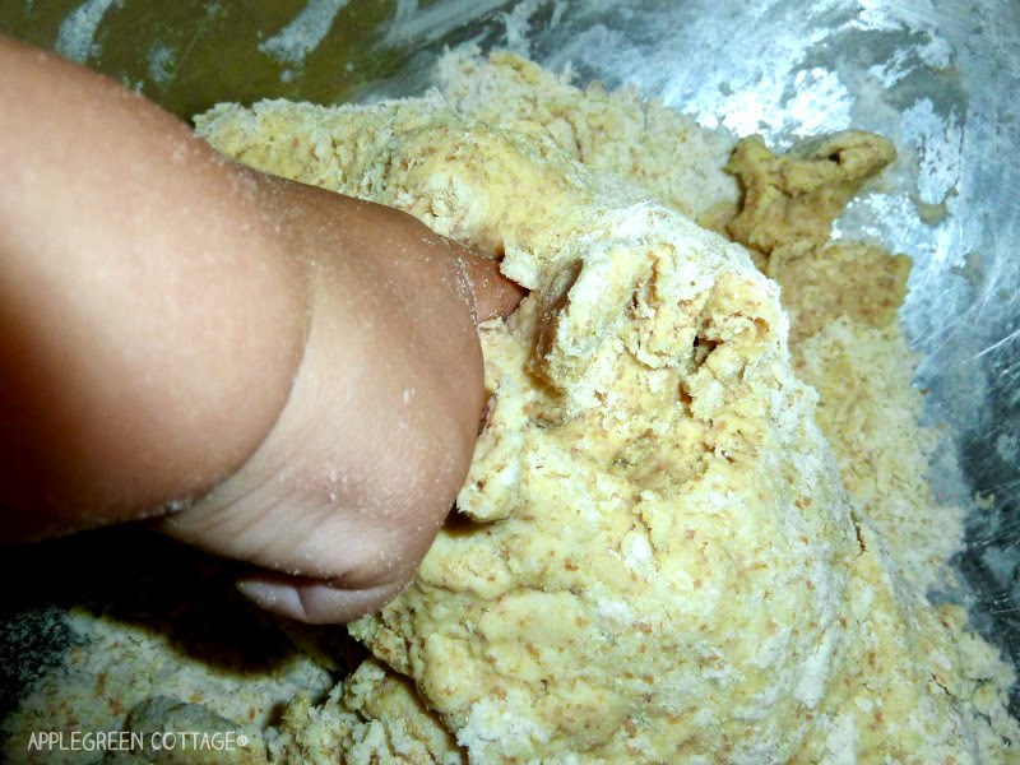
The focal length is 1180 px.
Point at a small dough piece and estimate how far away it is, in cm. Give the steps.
Position in the image: (801, 186)
Edges: (727, 226), (888, 142)
Apparent size = √((888 − 727)² + (226 − 142)²) = 182 px
Real size ≈ 2.9 cm
Depth = focal length × real size ÷ apparent size = 1180 × 2.9 ÷ 182 = 18.8 cm
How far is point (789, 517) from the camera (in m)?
0.144
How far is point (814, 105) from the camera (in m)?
0.203
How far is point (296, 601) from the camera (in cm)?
13.5
